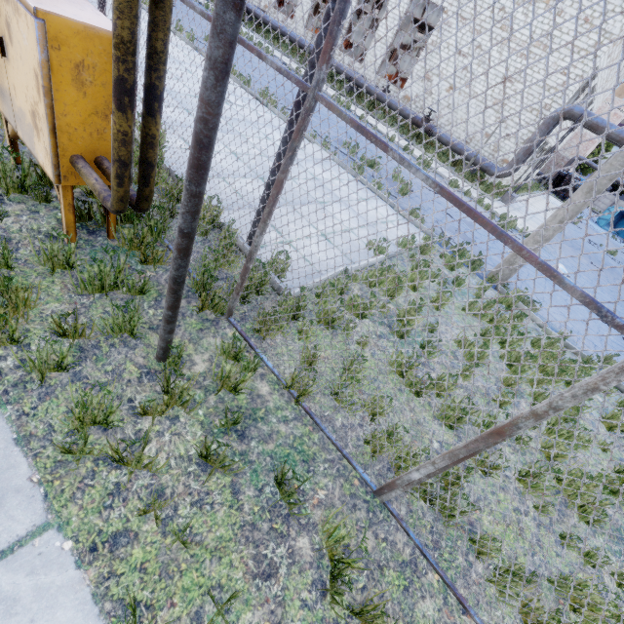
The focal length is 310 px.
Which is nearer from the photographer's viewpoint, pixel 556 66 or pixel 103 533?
pixel 103 533

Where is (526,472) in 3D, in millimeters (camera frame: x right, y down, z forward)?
(2596, 1946, 3785)

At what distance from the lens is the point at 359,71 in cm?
2650

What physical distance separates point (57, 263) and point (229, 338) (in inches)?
74.1

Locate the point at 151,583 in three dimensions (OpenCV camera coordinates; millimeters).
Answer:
(-1013, 1715, 1971)

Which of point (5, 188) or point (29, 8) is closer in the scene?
point (29, 8)

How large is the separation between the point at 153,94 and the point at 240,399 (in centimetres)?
256

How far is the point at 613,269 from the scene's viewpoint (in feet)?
64.2

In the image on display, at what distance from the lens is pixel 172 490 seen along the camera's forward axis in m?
2.34

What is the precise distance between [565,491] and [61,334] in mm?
5995

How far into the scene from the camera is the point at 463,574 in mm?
2824

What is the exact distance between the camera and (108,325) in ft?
9.07

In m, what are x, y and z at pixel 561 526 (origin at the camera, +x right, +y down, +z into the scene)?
(2.95, 2.53, 3.69)

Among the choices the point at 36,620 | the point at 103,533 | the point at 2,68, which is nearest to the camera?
the point at 36,620

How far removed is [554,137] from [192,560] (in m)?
36.3

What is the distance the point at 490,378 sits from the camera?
5207 millimetres

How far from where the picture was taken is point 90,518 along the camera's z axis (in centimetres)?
205

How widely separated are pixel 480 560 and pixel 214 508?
2.58 meters

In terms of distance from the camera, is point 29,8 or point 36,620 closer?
point 36,620

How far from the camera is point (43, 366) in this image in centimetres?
241

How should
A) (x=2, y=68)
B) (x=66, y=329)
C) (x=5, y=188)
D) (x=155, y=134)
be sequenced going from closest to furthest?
(x=155, y=134), (x=66, y=329), (x=2, y=68), (x=5, y=188)

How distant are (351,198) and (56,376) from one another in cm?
747

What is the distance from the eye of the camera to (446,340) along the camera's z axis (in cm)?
543
